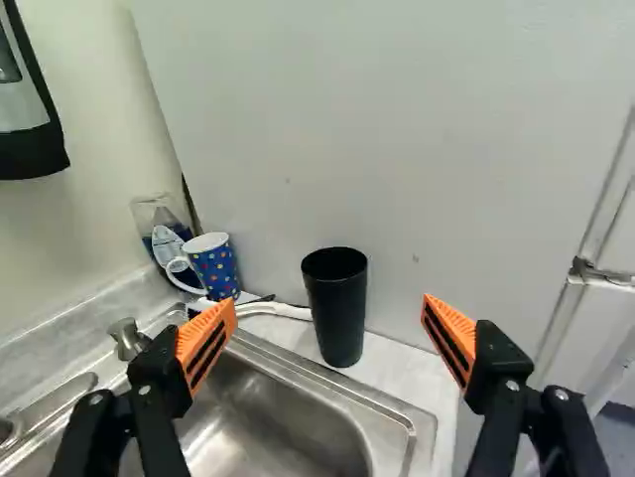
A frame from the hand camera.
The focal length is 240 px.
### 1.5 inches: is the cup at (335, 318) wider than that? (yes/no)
Yes.

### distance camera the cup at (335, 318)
Approximately 31.7 centimetres.

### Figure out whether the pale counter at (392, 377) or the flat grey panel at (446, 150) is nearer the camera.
The flat grey panel.

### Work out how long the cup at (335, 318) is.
Approximately 18.7 centimetres.

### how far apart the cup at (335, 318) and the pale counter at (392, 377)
Approximately 13.2 centimetres.

